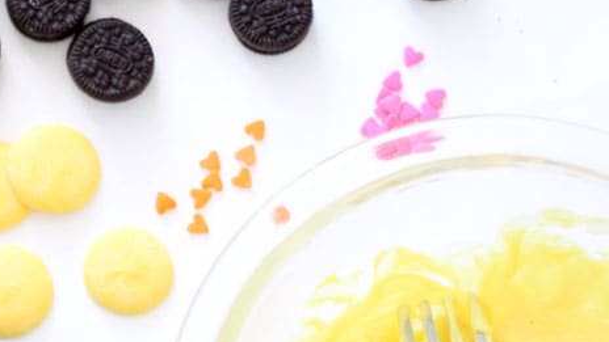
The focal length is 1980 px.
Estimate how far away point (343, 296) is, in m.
0.565
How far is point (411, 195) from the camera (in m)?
0.565
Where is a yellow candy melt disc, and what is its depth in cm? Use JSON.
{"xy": [54, 168], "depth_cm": 62.3}
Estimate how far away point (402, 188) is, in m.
0.563
